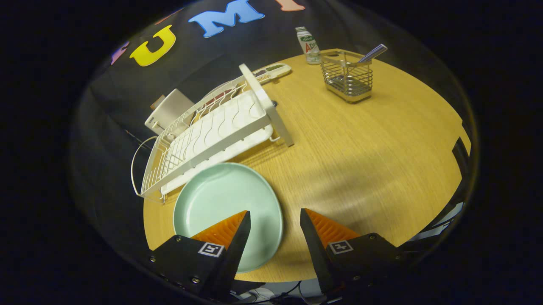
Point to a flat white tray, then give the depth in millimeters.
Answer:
[273, 73], 392 millimeters

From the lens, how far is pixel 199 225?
18.5cm

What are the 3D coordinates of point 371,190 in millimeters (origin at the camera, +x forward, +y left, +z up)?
(127, -110, -42)

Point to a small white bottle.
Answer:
(309, 45)

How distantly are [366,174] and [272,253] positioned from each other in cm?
15.0

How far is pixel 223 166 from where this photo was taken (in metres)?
0.208

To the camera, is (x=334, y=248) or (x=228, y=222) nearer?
(x=334, y=248)

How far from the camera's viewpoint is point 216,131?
31.6 cm

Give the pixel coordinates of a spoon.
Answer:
(373,54)

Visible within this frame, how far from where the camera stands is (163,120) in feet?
1.098

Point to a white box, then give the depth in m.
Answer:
(169, 111), 0.337 m

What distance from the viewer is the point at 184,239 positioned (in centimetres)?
6.3

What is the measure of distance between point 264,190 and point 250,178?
31mm

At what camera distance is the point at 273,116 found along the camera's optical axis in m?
0.156

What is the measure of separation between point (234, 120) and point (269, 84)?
189 mm

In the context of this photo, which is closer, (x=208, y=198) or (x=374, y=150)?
(x=374, y=150)

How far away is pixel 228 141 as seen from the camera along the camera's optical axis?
0.568 ft

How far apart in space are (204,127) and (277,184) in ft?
1.005

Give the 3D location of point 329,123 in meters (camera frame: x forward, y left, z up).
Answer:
(0.208, -0.088, 0.065)

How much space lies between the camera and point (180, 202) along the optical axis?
0.674ft

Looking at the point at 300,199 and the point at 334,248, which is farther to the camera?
the point at 300,199

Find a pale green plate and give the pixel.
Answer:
(225, 208)

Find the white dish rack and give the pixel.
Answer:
(212, 131)
